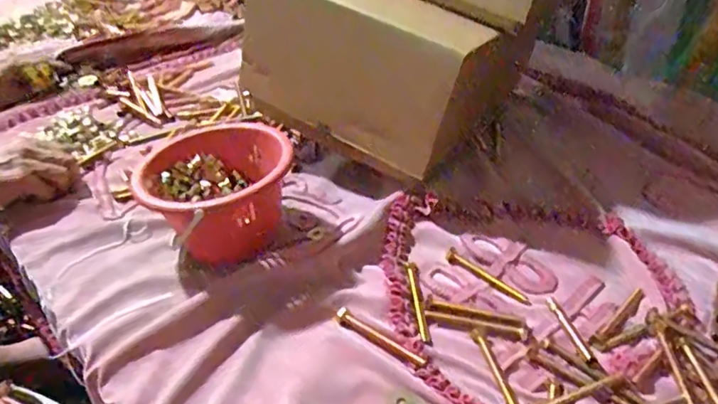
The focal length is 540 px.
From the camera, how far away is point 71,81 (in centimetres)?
92.4

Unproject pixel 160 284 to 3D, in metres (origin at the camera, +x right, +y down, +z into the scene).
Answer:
(-0.221, 0.091, 0.598)

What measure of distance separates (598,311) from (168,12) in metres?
1.125

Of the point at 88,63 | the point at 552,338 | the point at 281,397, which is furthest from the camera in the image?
the point at 88,63

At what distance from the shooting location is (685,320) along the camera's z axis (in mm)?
559

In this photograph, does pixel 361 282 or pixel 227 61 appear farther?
pixel 227 61

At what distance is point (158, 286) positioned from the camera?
596 mm

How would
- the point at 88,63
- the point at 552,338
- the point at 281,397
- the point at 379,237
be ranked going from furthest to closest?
the point at 88,63 > the point at 379,237 > the point at 552,338 > the point at 281,397

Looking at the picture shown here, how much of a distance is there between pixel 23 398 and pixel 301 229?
0.362 m

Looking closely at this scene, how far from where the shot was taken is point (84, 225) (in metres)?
0.670

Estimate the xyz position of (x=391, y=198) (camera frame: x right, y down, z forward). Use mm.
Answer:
(41, -5, 675)

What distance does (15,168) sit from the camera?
2.146 feet

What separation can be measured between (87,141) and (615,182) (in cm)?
75.1

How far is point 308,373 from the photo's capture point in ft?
1.666

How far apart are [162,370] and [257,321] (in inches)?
4.00

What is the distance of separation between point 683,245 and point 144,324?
0.630 meters

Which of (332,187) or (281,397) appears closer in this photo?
(281,397)

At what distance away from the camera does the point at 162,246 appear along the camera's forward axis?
0.645 meters

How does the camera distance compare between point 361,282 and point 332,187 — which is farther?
point 332,187

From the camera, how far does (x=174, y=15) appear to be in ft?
4.099

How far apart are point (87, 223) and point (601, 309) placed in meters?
0.618

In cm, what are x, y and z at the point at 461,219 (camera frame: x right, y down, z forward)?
(12.8, 2.2, 67.5)

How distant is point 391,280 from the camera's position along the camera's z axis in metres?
0.596
